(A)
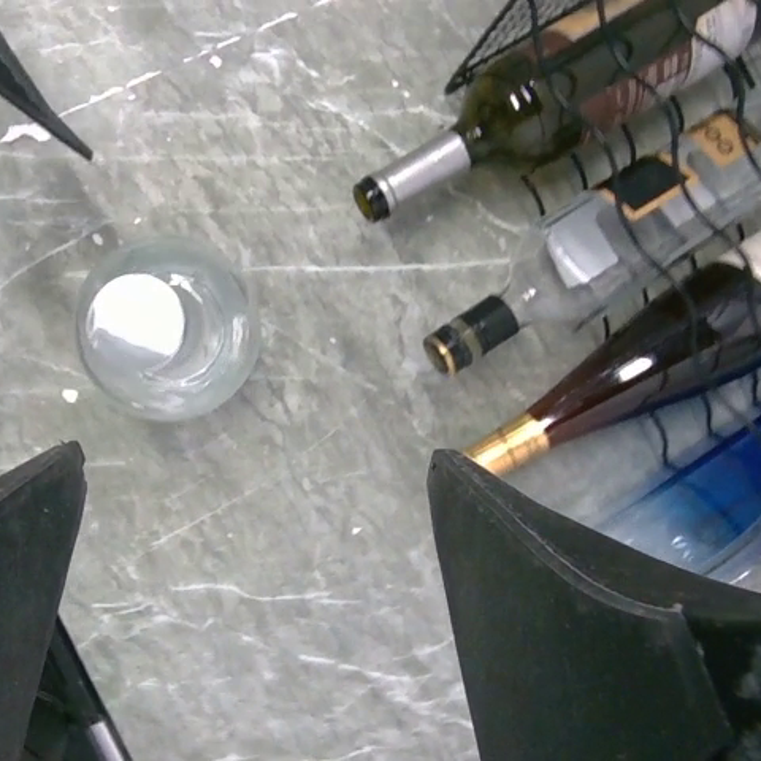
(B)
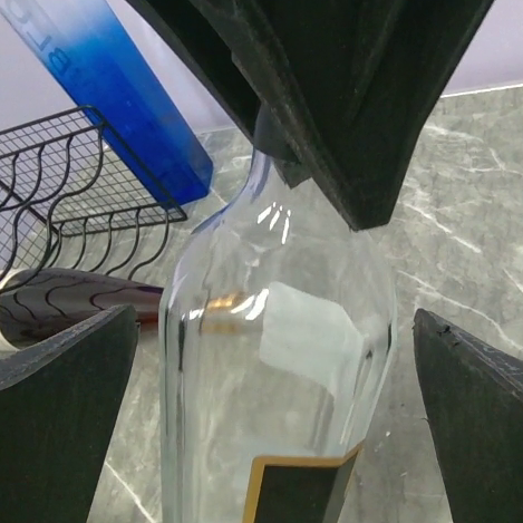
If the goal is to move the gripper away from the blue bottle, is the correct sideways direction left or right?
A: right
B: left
A
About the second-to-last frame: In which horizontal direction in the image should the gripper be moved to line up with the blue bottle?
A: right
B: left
A
